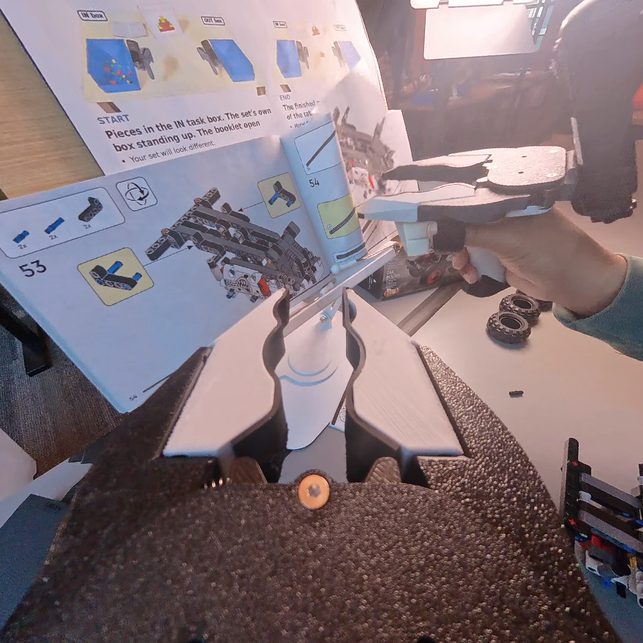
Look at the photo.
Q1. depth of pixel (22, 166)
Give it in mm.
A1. 136 mm

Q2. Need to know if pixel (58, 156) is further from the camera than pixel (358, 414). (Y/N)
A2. Y

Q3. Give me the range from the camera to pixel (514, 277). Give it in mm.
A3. 246 mm

